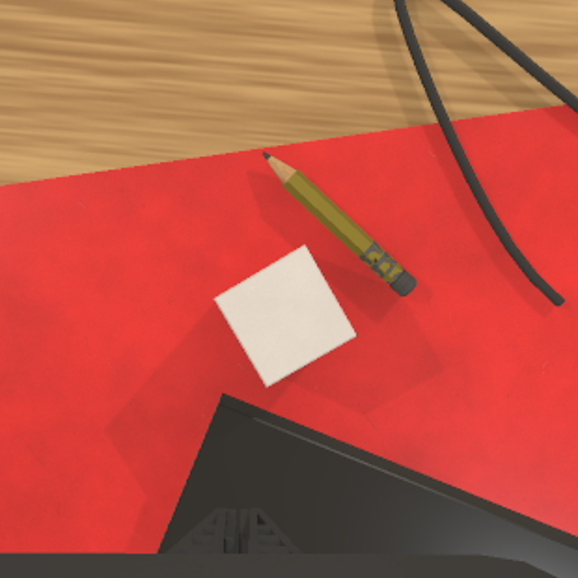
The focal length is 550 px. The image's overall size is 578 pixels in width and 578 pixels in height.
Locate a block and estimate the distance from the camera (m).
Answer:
[286, 316], 0.222 m

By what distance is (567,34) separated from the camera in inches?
10.66

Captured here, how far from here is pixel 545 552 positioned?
249mm

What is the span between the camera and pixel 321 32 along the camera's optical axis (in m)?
0.265

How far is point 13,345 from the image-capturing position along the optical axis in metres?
0.257

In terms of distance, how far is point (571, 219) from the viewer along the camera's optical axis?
0.887 ft

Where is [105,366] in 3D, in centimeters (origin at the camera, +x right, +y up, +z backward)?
(-8.9, -3.8, -26.0)

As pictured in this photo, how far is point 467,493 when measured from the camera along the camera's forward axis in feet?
0.876

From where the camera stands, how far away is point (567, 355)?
0.272 metres

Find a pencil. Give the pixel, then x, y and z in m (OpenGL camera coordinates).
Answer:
(344, 228), at (0.024, 0.026, -0.255)

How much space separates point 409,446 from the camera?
0.269m
